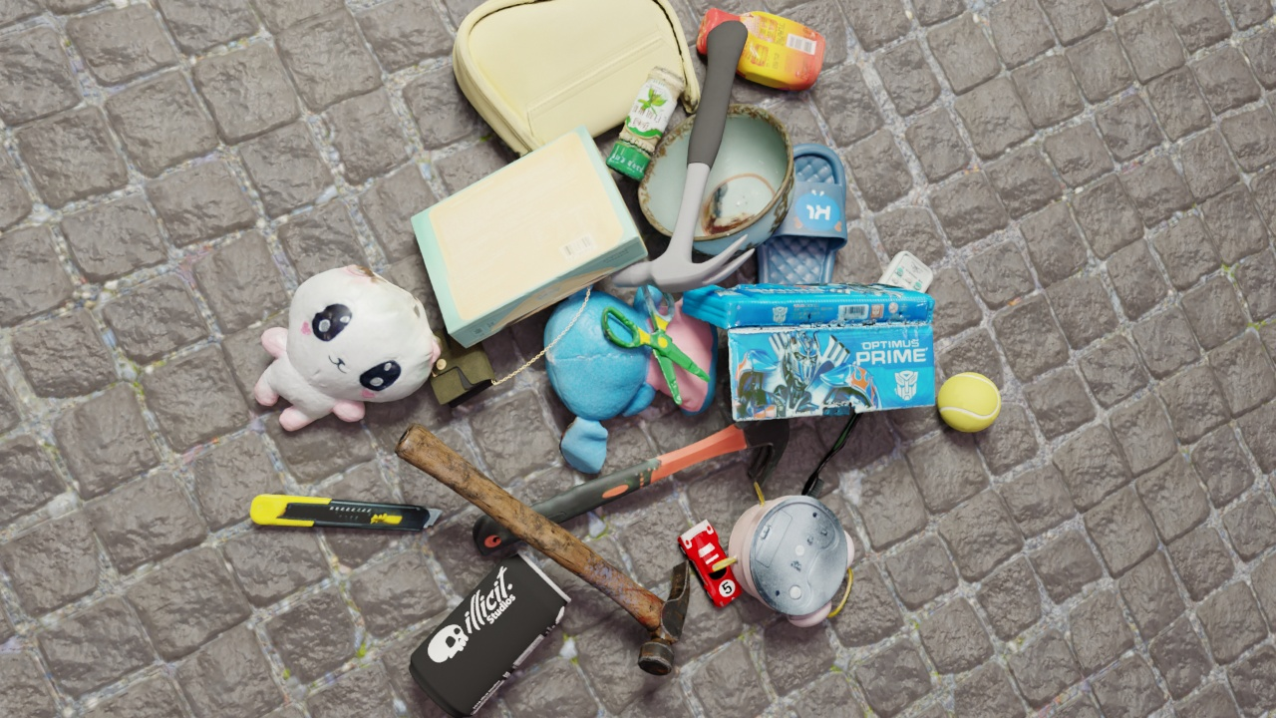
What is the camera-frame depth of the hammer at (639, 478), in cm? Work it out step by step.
Edge pixels: (475, 526), (787, 444)
Physical span across the line of sight ≈ 32.0 cm
Span in pixels = √((787 - 475)² + (526 - 444)²) = 323 px
Focal length ≈ 910 px
Depth = focal length × physical span / span in pixels = 910 × 32.0 / 323 = 90.2 cm
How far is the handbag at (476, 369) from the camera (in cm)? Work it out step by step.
Edge pixels: (429, 378), (590, 298)
Physical span across the line of sight ≈ 17.0 cm
Span in pixels = √((590 - 429)² + (378 - 298)²) = 180 px
Depth = focal length × physical span / span in pixels = 910 × 17.0 / 180 = 85.9 cm
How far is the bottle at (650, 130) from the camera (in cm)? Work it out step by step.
Edge pixels: (670, 71), (622, 174)
Physical span across the line of sight ≈ 11.3 cm
Span in pixels = √((670 - 622)² + (174 - 71)²) = 114 px
Depth = focal length × physical span / span in pixels = 910 × 11.3 / 114 = 90.2 cm
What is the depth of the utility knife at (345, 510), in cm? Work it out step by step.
Edge pixels: (250, 509), (438, 516)
Physical span across the line of sight ≈ 17.9 cm
Span in pixels = √((438 - 250)² + (516 - 509)²) = 188 px
Depth = focal length × physical span / span in pixels = 910 × 17.9 / 188 = 86.6 cm
